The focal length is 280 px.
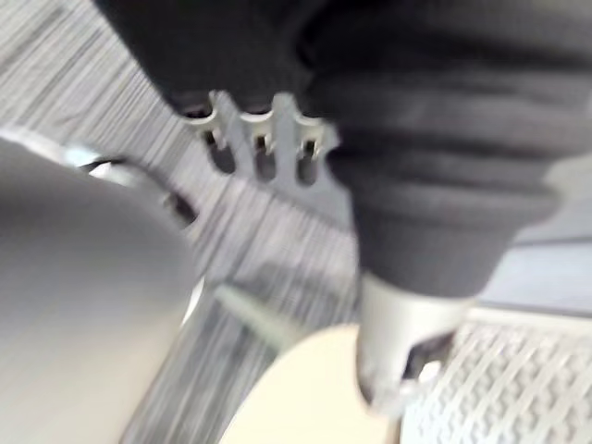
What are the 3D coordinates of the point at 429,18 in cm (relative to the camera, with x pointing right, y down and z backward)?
(1.7, -2.8, -3.7)

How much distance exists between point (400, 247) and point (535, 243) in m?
0.551

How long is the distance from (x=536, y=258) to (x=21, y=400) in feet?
2.014

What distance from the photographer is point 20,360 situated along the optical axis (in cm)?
8.8

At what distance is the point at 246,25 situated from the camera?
0.056 m

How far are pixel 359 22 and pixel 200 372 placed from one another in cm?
64.0

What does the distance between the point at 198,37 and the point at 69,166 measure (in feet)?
0.340

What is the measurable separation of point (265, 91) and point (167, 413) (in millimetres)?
644

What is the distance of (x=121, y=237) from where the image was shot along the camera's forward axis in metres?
0.128

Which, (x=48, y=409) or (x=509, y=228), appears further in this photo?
(x=48, y=409)

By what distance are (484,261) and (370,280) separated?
0.096 feet

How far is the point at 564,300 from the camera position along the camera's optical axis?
0.420 meters

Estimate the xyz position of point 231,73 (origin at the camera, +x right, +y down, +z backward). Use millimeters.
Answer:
(-18, -40, -72)

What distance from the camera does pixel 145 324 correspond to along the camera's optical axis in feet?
0.434

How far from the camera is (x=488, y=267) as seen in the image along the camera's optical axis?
0.072m

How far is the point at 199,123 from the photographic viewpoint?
0.125 m

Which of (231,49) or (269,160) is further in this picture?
(269,160)

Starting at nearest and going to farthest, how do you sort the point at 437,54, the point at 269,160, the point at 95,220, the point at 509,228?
the point at 437,54
the point at 509,228
the point at 95,220
the point at 269,160

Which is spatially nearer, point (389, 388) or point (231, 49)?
point (231, 49)

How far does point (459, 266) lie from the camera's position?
0.070 m

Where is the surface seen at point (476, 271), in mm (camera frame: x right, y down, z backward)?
(44, 10, -71)

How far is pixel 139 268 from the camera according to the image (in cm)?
13.3

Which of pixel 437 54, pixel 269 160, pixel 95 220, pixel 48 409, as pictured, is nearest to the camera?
pixel 437 54
